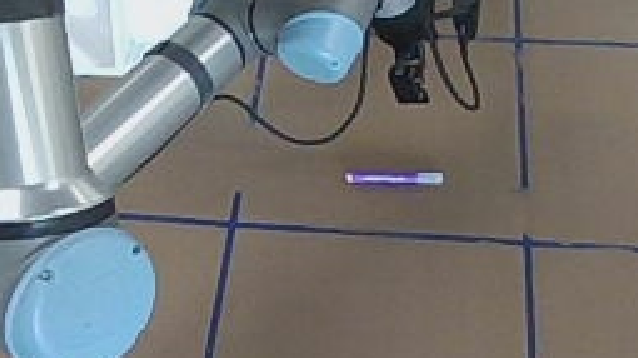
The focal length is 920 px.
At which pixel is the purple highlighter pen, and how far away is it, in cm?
(359, 176), 129.2 cm
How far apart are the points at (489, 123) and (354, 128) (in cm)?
19.9
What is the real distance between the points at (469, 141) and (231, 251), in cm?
38.4
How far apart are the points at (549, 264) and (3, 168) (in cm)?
76.0
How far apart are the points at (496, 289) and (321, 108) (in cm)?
39.7
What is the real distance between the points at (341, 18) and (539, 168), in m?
0.517
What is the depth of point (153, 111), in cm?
88.7
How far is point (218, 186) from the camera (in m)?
1.295
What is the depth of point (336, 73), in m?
0.905
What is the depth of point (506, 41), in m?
1.461
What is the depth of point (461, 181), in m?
1.297
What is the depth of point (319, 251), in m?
1.226
